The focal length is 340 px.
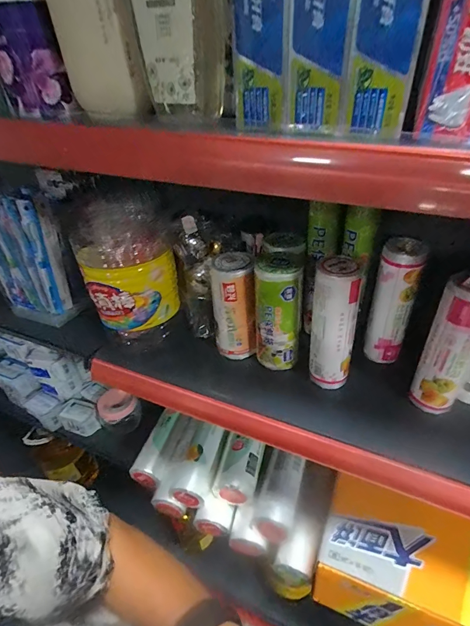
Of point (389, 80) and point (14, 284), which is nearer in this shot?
point (389, 80)

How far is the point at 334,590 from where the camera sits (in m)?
0.557

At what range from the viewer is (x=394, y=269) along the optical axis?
47.6 cm

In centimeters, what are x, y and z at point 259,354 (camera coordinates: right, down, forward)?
(4.3, 7.2, 57.7)

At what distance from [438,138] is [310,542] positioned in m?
0.707

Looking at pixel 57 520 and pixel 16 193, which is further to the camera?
pixel 16 193

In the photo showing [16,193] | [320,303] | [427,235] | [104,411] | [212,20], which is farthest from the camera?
[104,411]

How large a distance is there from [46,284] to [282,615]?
1040 millimetres

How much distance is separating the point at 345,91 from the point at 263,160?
2.97 inches

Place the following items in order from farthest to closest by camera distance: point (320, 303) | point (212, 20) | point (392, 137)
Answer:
point (320, 303) → point (212, 20) → point (392, 137)

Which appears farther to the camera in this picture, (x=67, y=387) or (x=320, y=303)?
(x=67, y=387)

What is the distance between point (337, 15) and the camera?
9.46 inches

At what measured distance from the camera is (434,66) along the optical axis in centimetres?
22.9

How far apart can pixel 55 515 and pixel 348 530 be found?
1.693ft

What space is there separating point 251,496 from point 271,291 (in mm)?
464

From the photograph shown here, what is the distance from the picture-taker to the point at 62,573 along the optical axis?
22.1 centimetres

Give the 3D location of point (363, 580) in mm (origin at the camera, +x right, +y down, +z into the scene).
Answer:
(203, 423, 511)

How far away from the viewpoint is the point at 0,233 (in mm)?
648

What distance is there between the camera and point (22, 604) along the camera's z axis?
0.193 m

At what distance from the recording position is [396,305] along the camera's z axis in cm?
50.4

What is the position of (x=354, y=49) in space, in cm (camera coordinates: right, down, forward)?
(8.4, -18.2, 24.6)

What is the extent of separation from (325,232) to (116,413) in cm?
69.3

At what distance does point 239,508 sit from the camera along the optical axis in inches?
27.71
